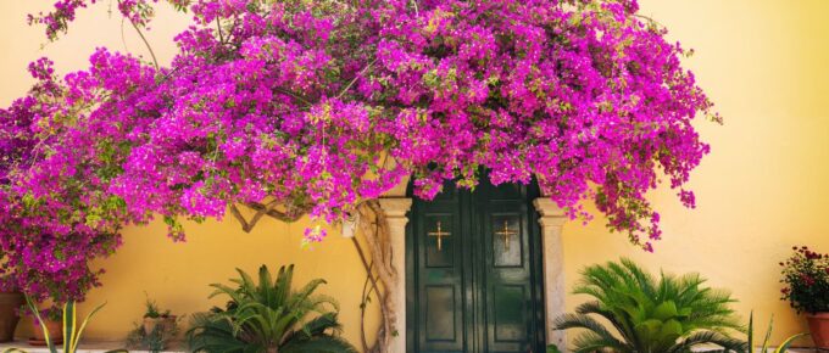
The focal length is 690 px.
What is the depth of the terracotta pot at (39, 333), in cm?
707.8
